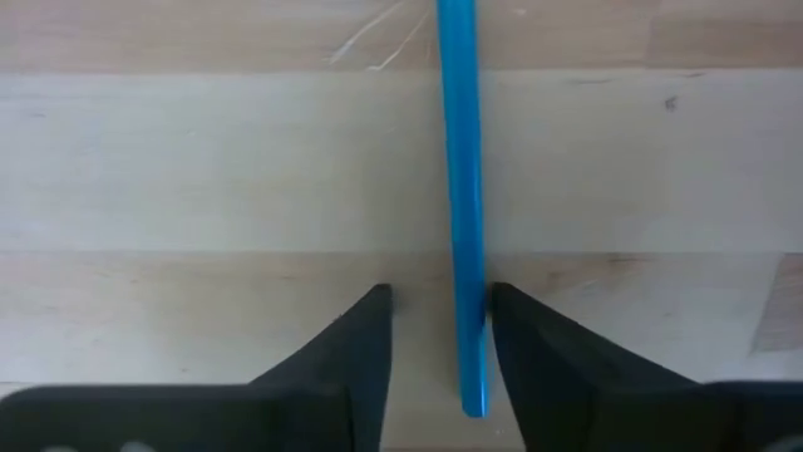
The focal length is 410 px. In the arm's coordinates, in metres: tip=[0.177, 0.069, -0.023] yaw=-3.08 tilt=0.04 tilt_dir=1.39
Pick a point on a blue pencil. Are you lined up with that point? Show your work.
Blue pencil: pixel (458, 188)
Going straight down, the gripper lands at: (442, 298)
Error right in the image ≈ 0.001 m
Error up in the image ≈ 0.033 m
Image right, in the arm's axes = (cos(yaw), sin(yaw)) = (cos(-3.08), sin(-3.08)) = (-0.998, -0.062)
Image up, in the arm's axes = (-sin(yaw), cos(yaw)) = (0.062, -0.998)
Move = error right * image right + error up * image up = 0.001 * (-0.998, -0.062) + 0.033 * (0.062, -0.998) = (0.001, -0.033) m
Goal = tip + move = (0.177, 0.069) + (0.001, -0.033) = (0.178, 0.036) m
Distance to move = sqrt(0.001^2 + (-0.033)^2) = 0.033 m
Lined up (within 0.02 m)? 0.033 >= 0.02, so no
